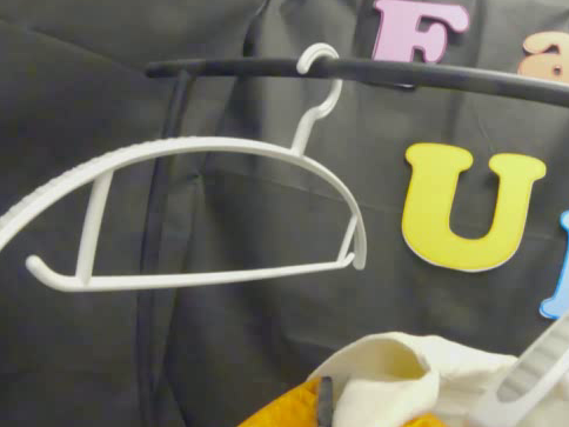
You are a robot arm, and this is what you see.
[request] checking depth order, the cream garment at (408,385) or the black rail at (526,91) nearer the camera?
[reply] Going with the cream garment.
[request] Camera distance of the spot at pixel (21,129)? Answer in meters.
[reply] It's 0.560 meters away.
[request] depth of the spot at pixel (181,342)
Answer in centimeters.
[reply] I'd estimate 96.9 centimeters.
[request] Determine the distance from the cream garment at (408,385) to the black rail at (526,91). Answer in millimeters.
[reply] roughly 209 millimeters
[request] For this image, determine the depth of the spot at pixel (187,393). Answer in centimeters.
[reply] I'd estimate 95.8 centimeters.
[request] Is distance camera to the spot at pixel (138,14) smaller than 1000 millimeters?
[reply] Yes
